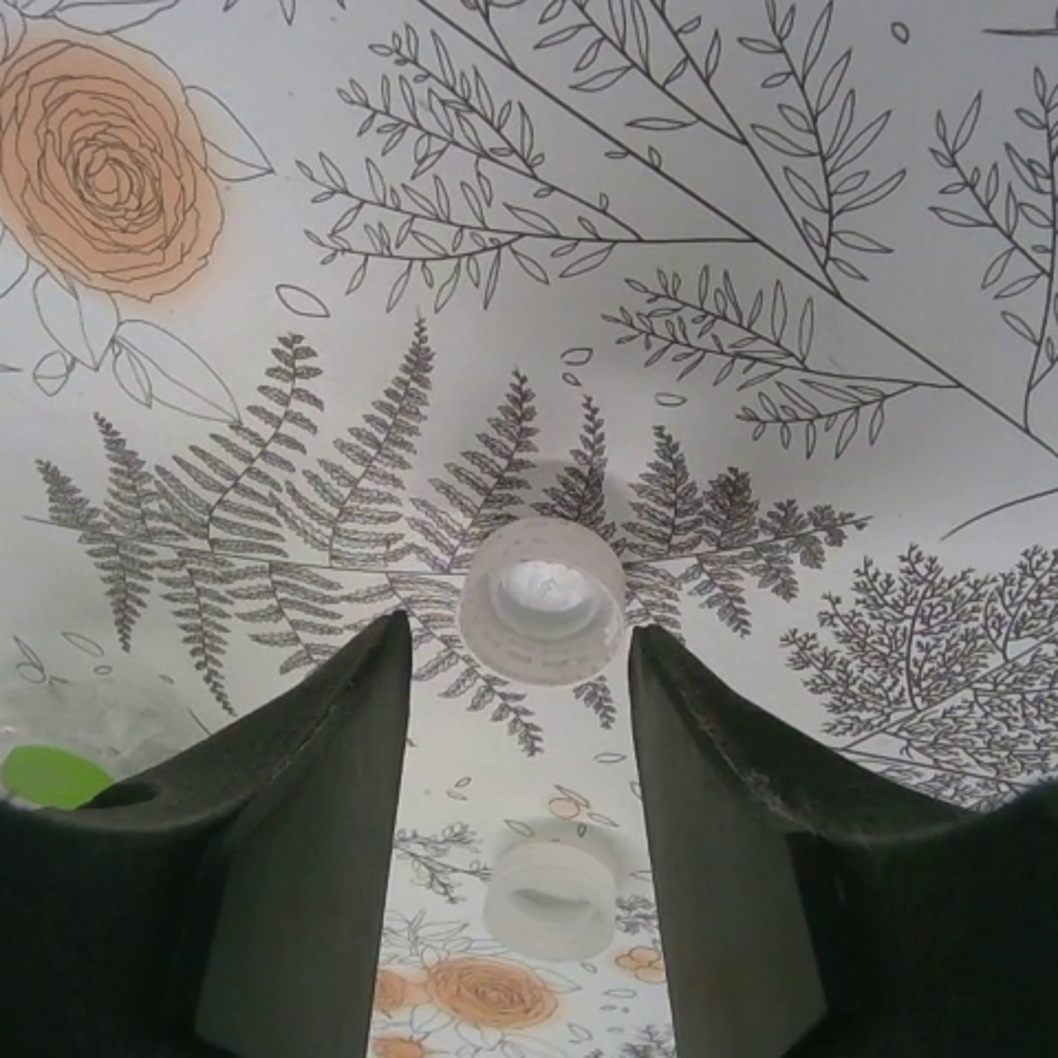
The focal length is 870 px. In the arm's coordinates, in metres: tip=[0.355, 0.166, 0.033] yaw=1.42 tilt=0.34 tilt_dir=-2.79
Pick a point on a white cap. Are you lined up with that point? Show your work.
White cap: pixel (543, 600)
Going straight down, the gripper lands at: (518, 636)
Error right in the image ≈ 0.004 m
Error up in the image ≈ 0.006 m
Image right, in the arm's axes = (cos(yaw), sin(yaw)) = (cos(1.42), sin(1.42)) = (0.150, 0.989)
Image up, in the arm's axes = (-sin(yaw), cos(yaw)) = (-0.989, 0.150)
Move = error right × image right + error up × image up = 0.004 × (0.150, 0.989) + 0.006 × (-0.989, 0.150) = (-0.005, 0.005) m
Target = tip + move = (0.355, 0.166) + (-0.005, 0.005) = (0.350, 0.171) m
Length of the move = √((-0.005)² + 0.005²) = 0.007 m
Lined up (within 0.02 m)? 0.007 < 0.02, so yes
